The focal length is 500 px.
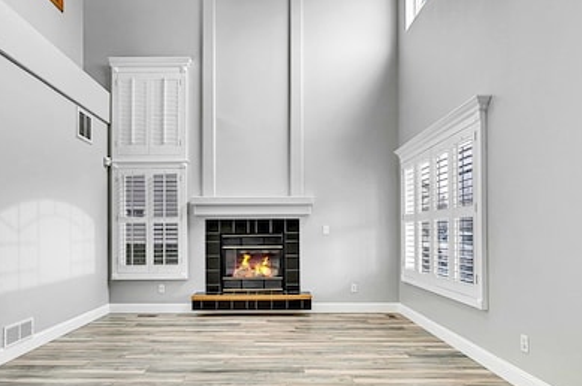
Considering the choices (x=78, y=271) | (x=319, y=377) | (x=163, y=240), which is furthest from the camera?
(x=163, y=240)

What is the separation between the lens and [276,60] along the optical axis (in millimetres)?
7170

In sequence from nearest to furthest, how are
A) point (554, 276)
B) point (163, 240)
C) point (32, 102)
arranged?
point (554, 276), point (32, 102), point (163, 240)

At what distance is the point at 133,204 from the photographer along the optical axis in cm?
684

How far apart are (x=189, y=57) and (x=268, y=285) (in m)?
3.38

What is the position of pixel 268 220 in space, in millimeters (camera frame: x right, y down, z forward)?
(-328, 404, 7053)

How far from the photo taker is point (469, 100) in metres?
4.25

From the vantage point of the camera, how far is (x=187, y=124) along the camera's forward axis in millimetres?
7002

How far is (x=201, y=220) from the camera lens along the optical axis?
22.8 ft

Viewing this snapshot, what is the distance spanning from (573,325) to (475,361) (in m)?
1.45

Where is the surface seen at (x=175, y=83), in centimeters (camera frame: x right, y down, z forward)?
(-161, -151, 701)

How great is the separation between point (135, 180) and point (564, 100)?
5368 mm

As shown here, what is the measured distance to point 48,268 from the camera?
4.91 metres

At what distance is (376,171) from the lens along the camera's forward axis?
711 centimetres

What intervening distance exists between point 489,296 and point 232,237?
12.7 ft

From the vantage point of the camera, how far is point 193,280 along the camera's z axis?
6849mm

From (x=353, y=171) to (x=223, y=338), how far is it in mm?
3138

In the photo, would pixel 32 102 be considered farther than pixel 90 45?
No

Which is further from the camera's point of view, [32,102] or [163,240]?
[163,240]

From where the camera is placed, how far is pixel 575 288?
2.88 metres

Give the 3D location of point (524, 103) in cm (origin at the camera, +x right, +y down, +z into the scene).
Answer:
(159, -60, 355)

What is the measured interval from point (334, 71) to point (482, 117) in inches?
133
